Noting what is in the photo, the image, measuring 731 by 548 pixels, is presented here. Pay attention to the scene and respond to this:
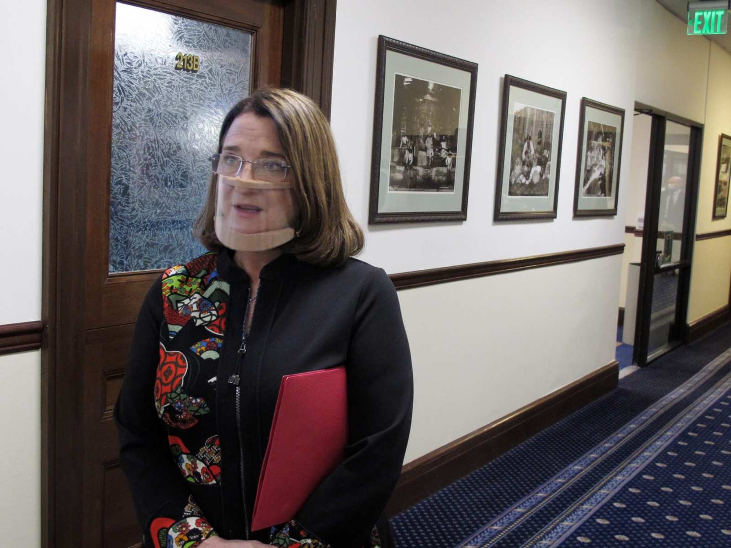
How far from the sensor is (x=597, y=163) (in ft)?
15.3

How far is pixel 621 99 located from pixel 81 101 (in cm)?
413

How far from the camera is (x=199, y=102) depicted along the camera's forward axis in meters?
2.21

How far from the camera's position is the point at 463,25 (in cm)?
316

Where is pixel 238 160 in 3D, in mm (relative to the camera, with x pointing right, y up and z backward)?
(-235, 210, -1285)

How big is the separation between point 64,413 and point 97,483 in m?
0.29

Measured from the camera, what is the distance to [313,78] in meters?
2.38

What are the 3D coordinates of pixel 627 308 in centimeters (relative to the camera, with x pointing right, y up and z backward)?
(248, -33, -657)

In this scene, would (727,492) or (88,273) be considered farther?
(727,492)

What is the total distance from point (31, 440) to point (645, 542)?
96.7 inches

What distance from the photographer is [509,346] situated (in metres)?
3.89

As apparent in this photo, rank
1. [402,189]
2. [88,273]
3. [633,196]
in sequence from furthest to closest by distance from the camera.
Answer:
1. [633,196]
2. [402,189]
3. [88,273]

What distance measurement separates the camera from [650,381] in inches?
219

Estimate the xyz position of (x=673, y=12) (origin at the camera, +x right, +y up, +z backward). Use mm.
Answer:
(2481, 2106, -5605)

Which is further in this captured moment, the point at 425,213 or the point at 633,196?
the point at 633,196

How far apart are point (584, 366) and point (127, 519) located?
11.5ft

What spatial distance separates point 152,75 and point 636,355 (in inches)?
203

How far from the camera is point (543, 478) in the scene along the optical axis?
3.56 m

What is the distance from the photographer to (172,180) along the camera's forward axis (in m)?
2.16

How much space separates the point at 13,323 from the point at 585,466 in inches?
119

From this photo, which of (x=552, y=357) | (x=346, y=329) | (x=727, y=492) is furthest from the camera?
(x=552, y=357)

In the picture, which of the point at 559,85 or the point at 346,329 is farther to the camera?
the point at 559,85

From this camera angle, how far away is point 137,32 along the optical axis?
1996 mm
